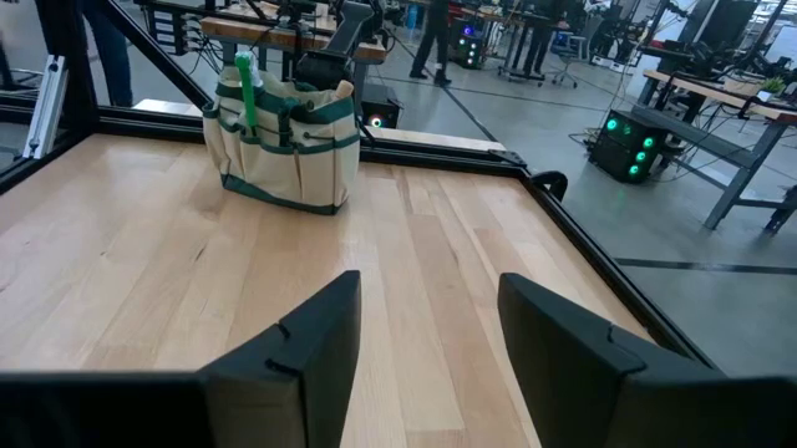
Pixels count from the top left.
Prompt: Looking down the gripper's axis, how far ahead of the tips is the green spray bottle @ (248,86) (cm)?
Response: 35.2 cm

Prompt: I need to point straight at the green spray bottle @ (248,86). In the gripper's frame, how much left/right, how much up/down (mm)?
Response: Left: 168 mm, up: 40 mm

